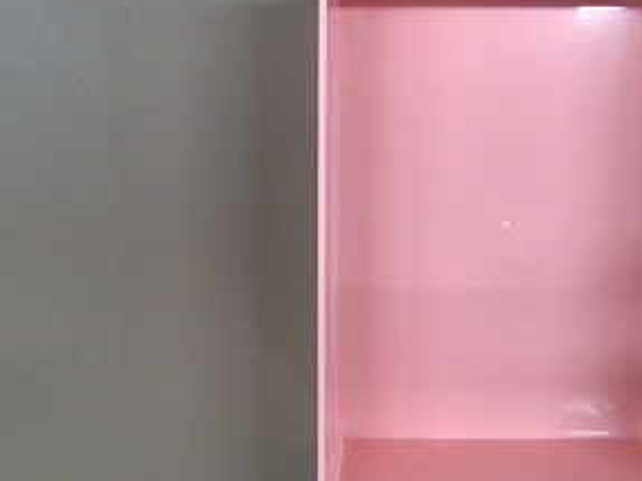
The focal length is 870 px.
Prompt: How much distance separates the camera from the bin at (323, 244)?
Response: Around 47.8 centimetres.

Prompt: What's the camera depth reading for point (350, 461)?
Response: Maybe 57.5 centimetres.

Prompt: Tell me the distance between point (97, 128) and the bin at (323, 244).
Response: Roughly 18.8 centimetres.

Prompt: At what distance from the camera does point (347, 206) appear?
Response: Its depth is about 57.6 centimetres.

